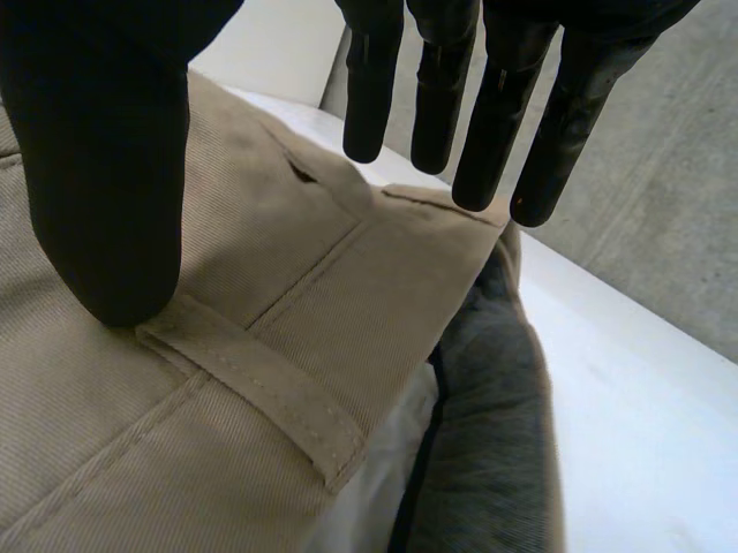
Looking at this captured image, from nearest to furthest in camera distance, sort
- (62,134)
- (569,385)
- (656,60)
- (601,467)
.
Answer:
(62,134)
(601,467)
(569,385)
(656,60)

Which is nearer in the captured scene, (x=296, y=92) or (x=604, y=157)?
(x=604, y=157)

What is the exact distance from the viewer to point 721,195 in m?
0.448

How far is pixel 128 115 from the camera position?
2.39 inches

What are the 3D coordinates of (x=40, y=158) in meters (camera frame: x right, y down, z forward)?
(-0.046, -0.016, 0.063)

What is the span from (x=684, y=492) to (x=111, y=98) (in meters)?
0.282

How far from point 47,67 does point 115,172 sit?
1.5 centimetres

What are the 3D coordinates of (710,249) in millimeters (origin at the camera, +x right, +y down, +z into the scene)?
(350, -24, 455)

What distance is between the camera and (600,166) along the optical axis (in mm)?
526

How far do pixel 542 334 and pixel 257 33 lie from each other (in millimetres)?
645

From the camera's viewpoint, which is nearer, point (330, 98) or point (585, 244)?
point (585, 244)

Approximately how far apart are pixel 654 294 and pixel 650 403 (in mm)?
247

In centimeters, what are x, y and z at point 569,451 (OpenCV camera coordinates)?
(9.6, 8.4, 21.3)

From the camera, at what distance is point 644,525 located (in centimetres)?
18.8

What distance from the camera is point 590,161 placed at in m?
0.533

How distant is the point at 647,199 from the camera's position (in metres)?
0.494

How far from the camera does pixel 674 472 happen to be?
233 millimetres

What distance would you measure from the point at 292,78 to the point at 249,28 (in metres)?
0.114

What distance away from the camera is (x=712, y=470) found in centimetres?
25.0

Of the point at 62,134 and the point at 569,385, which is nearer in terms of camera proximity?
the point at 62,134

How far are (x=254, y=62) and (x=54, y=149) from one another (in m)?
0.757

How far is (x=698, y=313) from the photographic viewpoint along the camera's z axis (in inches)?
18.34

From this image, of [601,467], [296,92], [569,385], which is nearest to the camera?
[601,467]
